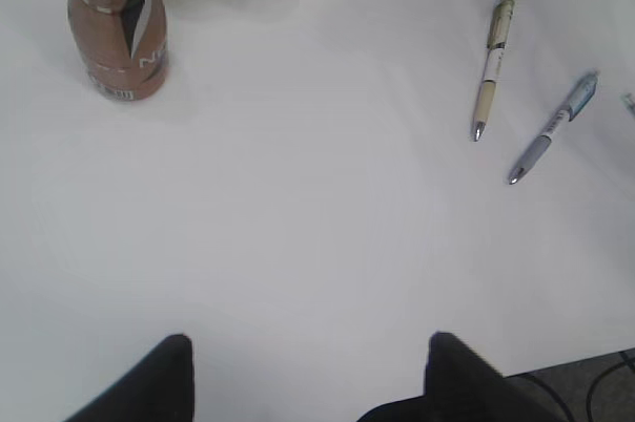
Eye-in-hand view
Getting the TCP in line with the coffee bottle takes eleven centimetres left and seven centimetres up.
The coffee bottle is at a depth of thirty centimetres.
